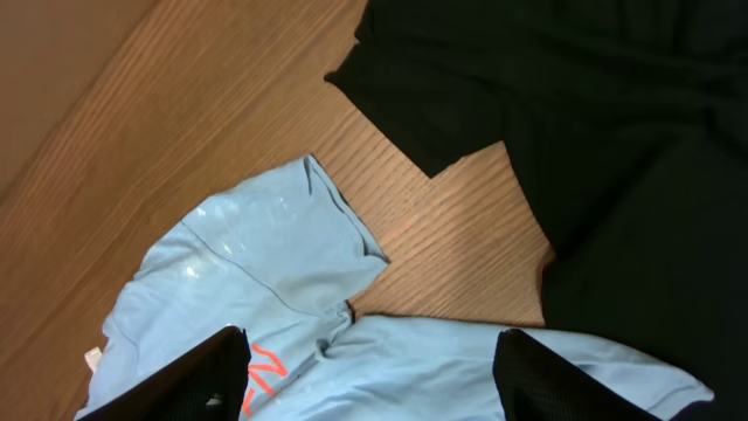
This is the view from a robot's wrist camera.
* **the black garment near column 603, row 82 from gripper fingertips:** 0.34 metres.
